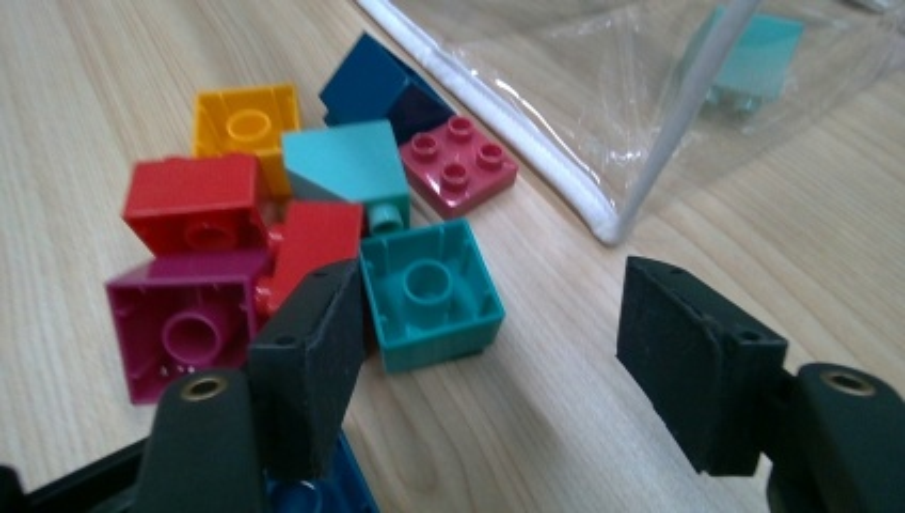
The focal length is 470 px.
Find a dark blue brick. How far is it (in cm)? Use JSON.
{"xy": [374, 90], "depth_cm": 15.5}
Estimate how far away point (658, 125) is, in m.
0.192
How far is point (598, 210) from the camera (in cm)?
15.7
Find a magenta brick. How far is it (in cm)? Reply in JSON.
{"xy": [186, 325], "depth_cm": 11.4}
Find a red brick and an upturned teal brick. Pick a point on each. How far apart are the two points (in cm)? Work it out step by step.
Red brick: pixel (193, 201), depth ≈ 11.7 cm
Upturned teal brick: pixel (430, 291), depth ≈ 12.7 cm
Gap in the image plane ≈ 6.4 cm
Depth gap = 12.7 - 11.7 = 1.0 cm
Distance = √(gap in the image plane² + depth gap²) = √(6.4² + 1.0²) = 6.5 cm
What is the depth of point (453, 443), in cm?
12.0
